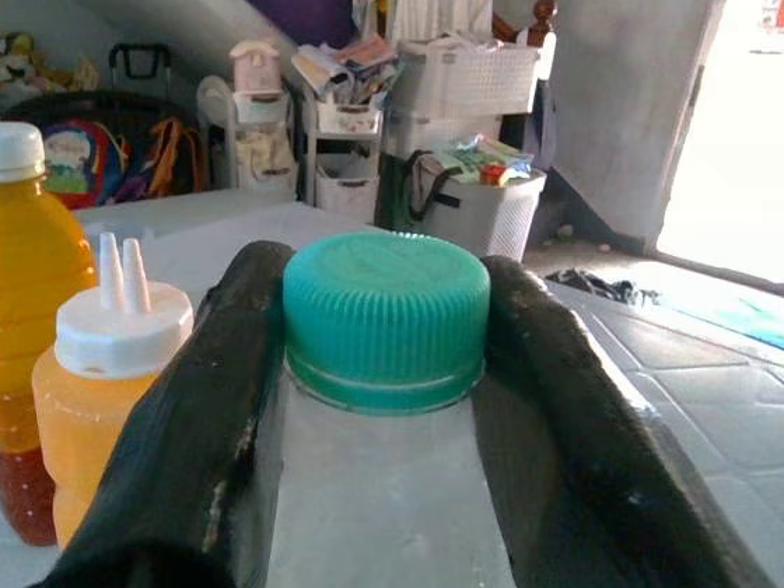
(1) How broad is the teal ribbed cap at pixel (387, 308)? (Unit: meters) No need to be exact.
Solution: In reality, the teal ribbed cap at pixel (387, 308) is 0.03 meters wide.
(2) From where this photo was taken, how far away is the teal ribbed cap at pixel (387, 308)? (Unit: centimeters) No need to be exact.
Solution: Looking through the camera, the teal ribbed cap at pixel (387, 308) is about 7 centimeters away.
